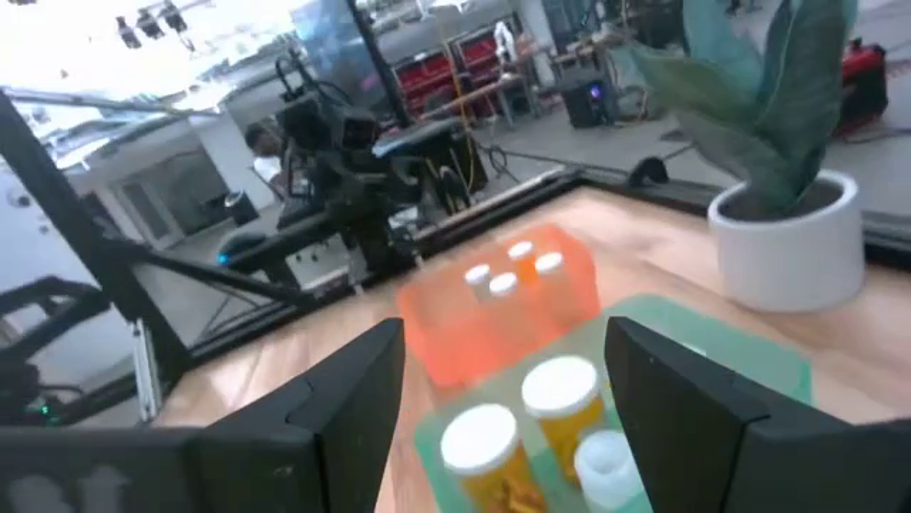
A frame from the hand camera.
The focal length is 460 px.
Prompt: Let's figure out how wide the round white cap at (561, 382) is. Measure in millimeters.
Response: ~44 mm

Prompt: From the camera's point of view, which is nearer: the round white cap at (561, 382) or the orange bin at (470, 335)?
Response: the round white cap

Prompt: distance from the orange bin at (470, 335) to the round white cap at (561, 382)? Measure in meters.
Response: ~0.150 m

